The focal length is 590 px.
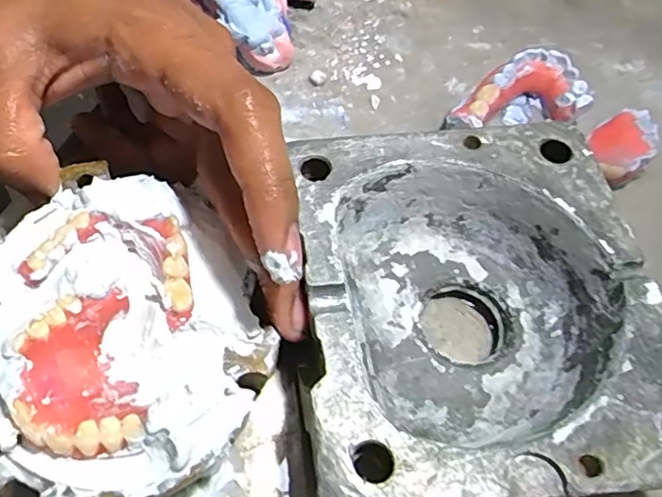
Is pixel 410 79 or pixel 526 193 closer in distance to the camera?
pixel 526 193

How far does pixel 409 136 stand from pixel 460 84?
0.092 metres

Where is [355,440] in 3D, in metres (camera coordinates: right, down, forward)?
(0.006, 0.053, 0.164)

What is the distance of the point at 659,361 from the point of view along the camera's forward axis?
0.615ft

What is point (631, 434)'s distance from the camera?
0.174m

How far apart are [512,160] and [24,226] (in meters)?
0.173

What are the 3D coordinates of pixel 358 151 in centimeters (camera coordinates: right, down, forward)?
(0.9, -3.5, 21.5)

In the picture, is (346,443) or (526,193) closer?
(346,443)

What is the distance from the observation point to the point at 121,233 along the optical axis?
193 millimetres

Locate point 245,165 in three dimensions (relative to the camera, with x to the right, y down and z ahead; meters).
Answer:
(-0.025, -0.024, 0.164)

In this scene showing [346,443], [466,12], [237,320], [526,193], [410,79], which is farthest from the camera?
[466,12]

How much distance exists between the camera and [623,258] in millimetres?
204

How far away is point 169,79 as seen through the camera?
173 mm

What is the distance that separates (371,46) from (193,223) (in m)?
0.155

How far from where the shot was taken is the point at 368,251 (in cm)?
23.0

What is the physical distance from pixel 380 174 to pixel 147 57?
9.0 centimetres

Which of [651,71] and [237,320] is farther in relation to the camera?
[651,71]

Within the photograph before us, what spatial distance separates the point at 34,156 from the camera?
189 millimetres

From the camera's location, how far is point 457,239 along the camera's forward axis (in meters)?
0.236

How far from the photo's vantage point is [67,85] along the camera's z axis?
0.196 meters

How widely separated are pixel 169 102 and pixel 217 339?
0.079 m

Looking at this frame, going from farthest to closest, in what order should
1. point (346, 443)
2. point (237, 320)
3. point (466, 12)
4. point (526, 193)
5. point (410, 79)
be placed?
point (466, 12), point (410, 79), point (526, 193), point (237, 320), point (346, 443)

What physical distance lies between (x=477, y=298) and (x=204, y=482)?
12.1 centimetres
